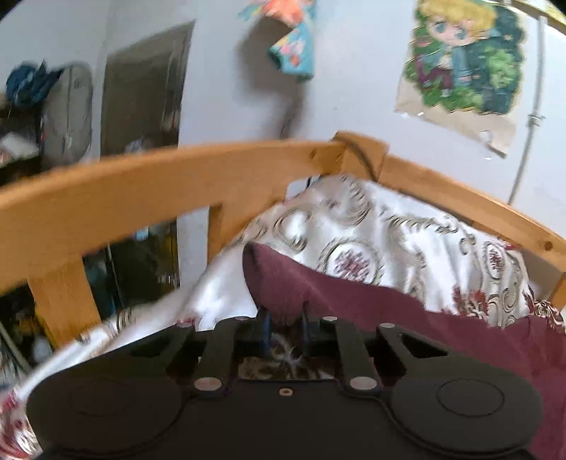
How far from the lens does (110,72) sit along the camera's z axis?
108.1 cm

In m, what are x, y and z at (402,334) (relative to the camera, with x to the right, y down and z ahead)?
(0.042, 0.033, 0.085)

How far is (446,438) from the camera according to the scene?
3.5cm

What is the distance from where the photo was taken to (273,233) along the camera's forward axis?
0.262 m

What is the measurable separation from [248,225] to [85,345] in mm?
198

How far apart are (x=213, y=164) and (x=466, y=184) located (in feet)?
1.438

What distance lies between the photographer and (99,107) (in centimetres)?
122.6

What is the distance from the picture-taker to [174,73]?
2.625ft

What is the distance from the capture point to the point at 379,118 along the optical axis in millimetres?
497

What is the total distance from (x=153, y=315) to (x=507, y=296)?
48.1 centimetres

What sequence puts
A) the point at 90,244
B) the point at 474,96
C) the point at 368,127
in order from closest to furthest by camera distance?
the point at 90,244, the point at 474,96, the point at 368,127

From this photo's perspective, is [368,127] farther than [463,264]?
Yes

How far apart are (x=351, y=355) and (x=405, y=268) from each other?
0.201 metres

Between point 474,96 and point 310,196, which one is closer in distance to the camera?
point 310,196

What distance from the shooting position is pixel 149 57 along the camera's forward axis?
33.55 inches

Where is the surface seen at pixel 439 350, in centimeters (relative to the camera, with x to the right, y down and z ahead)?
(5.0, 3.5, 7.1)

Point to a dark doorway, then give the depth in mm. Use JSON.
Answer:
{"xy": [142, 99], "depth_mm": 962}

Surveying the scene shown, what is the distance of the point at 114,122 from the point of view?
3.846 ft
